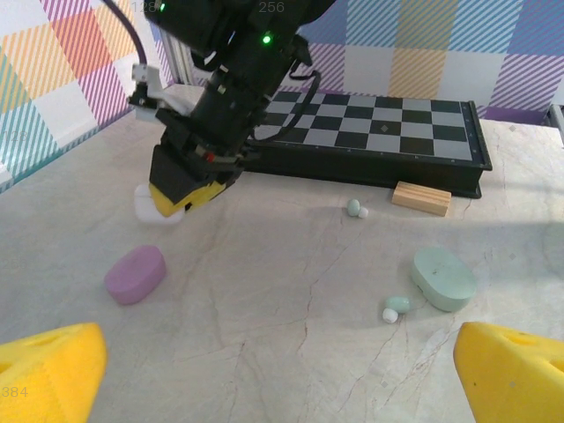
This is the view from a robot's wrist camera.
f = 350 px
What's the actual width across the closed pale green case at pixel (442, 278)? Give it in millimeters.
57 mm
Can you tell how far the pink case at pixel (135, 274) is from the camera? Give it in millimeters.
319 mm
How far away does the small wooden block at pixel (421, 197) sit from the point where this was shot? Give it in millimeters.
389 mm
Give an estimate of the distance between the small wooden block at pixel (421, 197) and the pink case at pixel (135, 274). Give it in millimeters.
312 mm
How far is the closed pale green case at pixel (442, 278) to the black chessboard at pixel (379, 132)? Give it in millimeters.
227 mm
